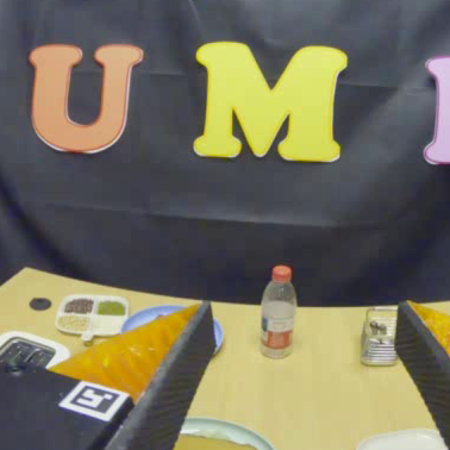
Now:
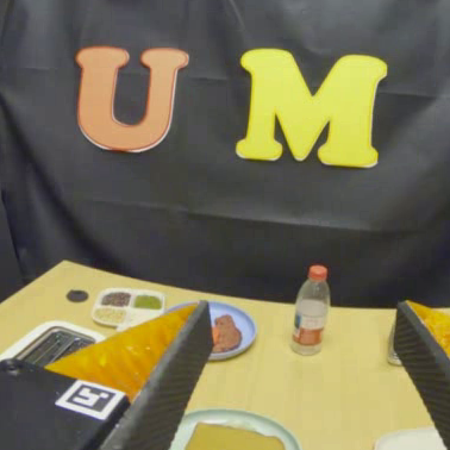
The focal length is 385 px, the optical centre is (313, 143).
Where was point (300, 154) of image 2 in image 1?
[260, 150]
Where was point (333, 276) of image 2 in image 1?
[298, 276]
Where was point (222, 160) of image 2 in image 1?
[179, 158]
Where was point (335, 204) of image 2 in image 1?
[297, 200]
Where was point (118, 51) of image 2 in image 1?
[71, 49]
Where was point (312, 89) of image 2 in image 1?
[270, 83]
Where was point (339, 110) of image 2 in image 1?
[299, 103]
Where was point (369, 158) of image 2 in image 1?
[331, 152]
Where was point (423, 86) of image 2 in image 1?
[385, 77]
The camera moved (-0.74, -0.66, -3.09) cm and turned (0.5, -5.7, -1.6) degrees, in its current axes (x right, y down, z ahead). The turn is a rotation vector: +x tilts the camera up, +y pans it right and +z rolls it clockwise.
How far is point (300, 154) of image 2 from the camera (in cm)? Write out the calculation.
Match in image 1: (260, 150)
Lens distortion: small
Corrected for the turn = (260, 150) rotated by (-0.5, 5.7, 1.6) degrees = (298, 152)
Parallax in x = 298 - 300 = -2 px, too small to triangulate
Depth ≈ 96.1 cm
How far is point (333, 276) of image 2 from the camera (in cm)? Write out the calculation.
Match in image 1: (298, 276)
Lens distortion: too large to triangulate
Depth ≈ 98.2 cm
